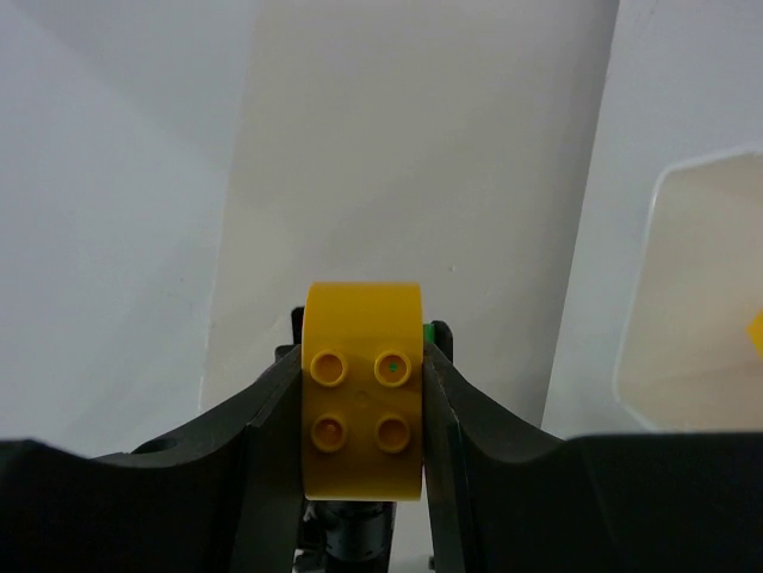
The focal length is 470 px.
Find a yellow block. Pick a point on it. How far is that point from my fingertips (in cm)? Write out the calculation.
Where the fingertips would meet: pixel (367, 350), depth ≈ 14.9 cm
Yellow block: pixel (364, 327), depth ≈ 12.1 cm
Ahead = object depth − fingertip depth = 12.1 − 14.9 = -2.8 cm
Right of the fingertips ≈ 0.0 cm
Down from the fingertips ≈ -1.0 cm
Straight-line distance = √(ahead² + right² + down²) = √((-2.8)² + 0.0² + (-1.0)²) = 3.0 cm
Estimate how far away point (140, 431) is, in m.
0.816
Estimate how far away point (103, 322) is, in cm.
80.2
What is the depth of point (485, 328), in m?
0.767
